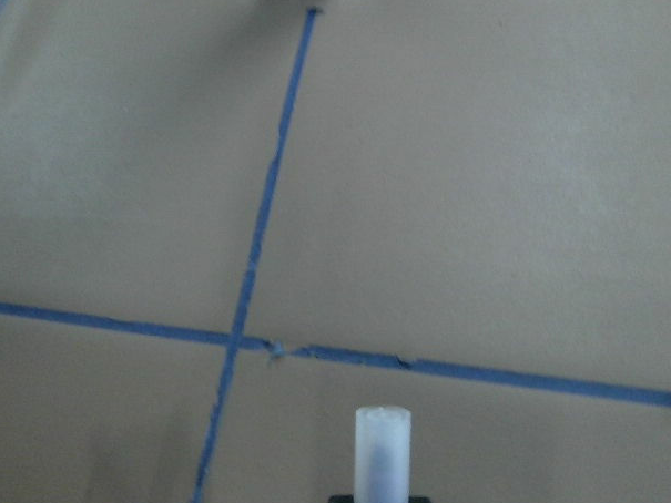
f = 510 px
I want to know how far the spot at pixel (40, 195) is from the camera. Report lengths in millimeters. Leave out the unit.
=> 492
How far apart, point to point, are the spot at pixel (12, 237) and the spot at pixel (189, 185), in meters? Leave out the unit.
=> 0.174
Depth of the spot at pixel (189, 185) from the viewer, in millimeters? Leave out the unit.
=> 467
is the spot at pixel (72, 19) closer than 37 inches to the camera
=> Yes
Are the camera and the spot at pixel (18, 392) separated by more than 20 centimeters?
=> Yes
